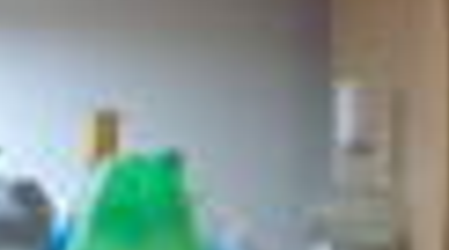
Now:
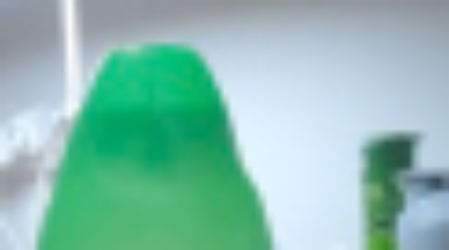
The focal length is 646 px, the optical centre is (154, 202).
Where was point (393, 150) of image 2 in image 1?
out of view
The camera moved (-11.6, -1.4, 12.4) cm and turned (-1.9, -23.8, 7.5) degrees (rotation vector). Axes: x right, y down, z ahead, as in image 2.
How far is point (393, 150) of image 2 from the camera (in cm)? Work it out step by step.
Match in image 1: out of view, so can't triangulate
Estimated depth ≈ 48.1 cm
